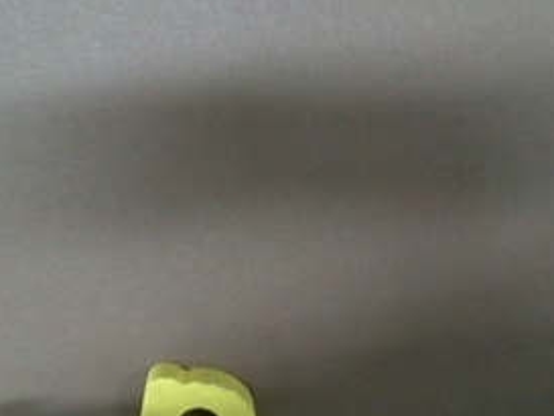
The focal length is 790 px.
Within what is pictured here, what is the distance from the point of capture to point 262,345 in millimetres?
175

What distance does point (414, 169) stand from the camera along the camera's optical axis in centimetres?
16.9

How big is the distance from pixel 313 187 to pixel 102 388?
65 millimetres

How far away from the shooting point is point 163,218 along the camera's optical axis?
16.8 cm

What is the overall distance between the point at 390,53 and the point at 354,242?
41mm

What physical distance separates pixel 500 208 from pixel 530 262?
0.014 meters

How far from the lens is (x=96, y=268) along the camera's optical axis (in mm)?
169

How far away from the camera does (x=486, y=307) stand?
17.6 cm

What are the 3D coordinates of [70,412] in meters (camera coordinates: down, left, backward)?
(0.046, 0.046, -0.176)

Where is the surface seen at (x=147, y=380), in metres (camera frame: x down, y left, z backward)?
(0.038, 0.029, -0.174)

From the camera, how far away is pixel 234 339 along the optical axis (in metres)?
0.174

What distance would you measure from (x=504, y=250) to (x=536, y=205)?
0.039ft

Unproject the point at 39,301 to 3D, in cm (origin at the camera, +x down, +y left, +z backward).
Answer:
(2.0, 5.2, -17.0)

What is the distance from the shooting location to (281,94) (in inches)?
6.43

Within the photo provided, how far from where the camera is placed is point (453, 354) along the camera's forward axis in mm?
178

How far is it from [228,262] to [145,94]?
0.040 metres

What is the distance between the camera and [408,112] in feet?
0.543

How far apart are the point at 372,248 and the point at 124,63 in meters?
0.066
